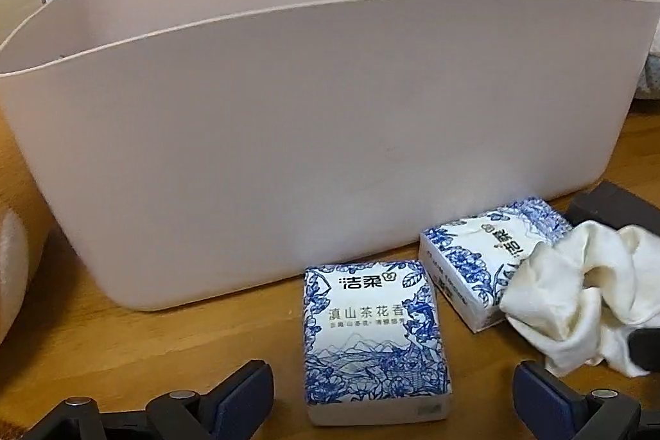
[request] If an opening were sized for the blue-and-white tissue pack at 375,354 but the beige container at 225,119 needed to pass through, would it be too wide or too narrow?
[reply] too narrow
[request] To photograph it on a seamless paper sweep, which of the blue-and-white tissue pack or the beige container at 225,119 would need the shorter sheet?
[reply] the blue-and-white tissue pack
